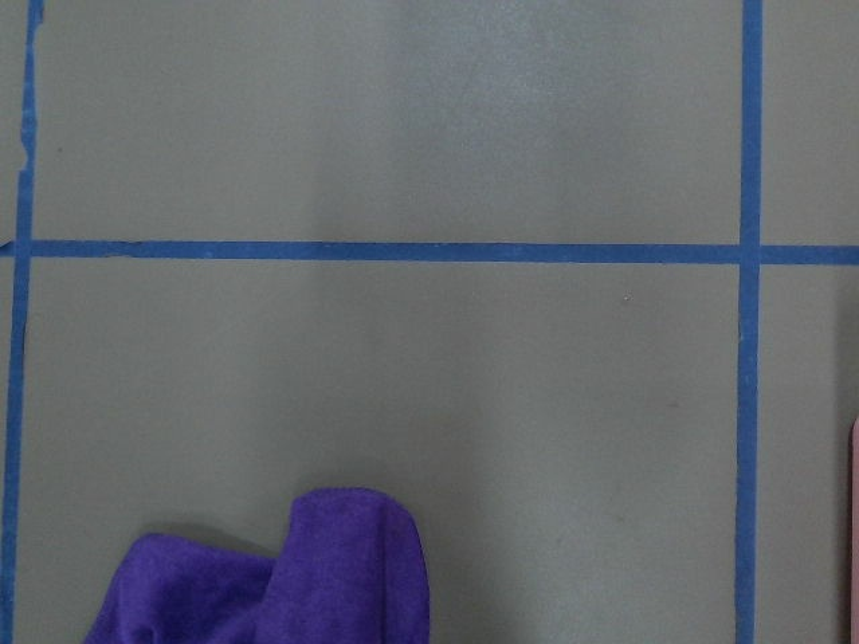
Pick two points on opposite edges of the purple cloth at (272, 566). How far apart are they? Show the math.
Actual size ≈ 16.2 cm
Opposite edges: (120, 566), (424, 566)
Apparent size = 424 - 120 = 304 px
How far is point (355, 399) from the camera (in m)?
0.334
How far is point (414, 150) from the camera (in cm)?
33.4
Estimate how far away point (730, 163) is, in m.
0.318
